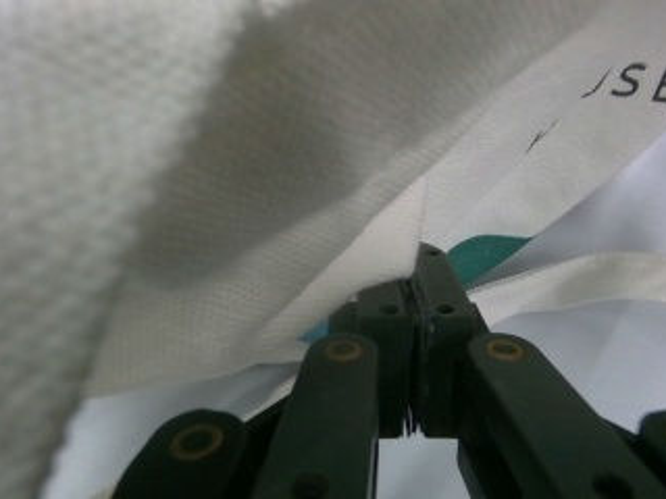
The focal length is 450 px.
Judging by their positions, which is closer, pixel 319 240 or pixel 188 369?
pixel 319 240

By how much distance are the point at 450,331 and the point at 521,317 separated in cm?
13.1

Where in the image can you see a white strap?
(664, 283)

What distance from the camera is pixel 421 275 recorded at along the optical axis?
100 mm

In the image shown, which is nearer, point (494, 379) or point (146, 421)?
point (494, 379)

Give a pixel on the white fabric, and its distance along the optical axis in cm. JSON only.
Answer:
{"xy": [371, 258], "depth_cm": 9.7}

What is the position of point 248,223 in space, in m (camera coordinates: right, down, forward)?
(-0.017, -0.005, 0.095)

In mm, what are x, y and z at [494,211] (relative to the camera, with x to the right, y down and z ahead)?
(65, -16, 180)

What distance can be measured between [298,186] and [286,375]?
10.9cm

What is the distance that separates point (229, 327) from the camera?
8.8 cm

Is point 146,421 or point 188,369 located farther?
point 146,421

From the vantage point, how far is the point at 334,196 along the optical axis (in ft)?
0.300

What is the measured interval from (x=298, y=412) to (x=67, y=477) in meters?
0.147

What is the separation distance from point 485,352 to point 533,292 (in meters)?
0.134

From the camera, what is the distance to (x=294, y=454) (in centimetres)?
5.5

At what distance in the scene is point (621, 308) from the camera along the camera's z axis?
19.6 cm

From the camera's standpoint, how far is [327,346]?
77mm

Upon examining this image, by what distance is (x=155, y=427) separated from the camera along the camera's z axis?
0.566 ft

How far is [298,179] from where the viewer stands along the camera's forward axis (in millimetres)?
94
